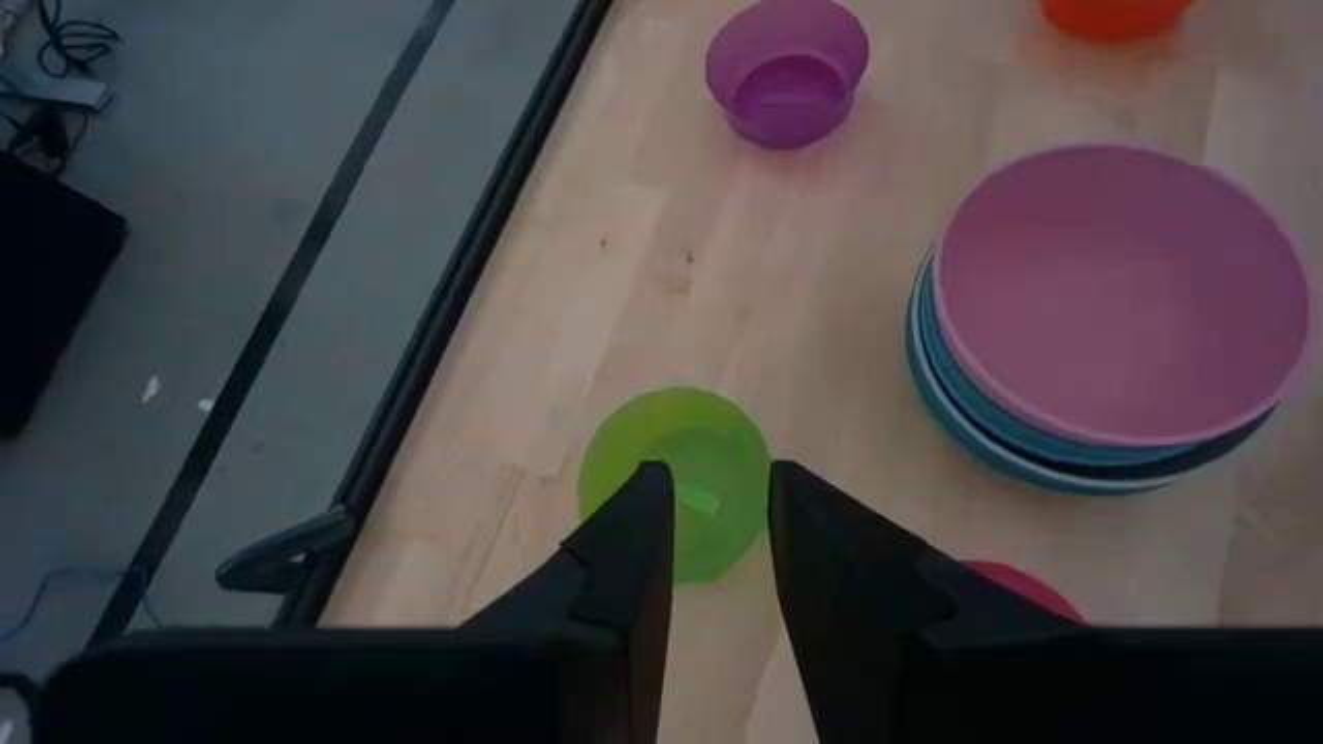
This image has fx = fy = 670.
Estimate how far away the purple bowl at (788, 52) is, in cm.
50.6
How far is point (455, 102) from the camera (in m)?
1.62
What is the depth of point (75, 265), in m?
1.59
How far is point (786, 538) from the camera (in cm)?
9.5
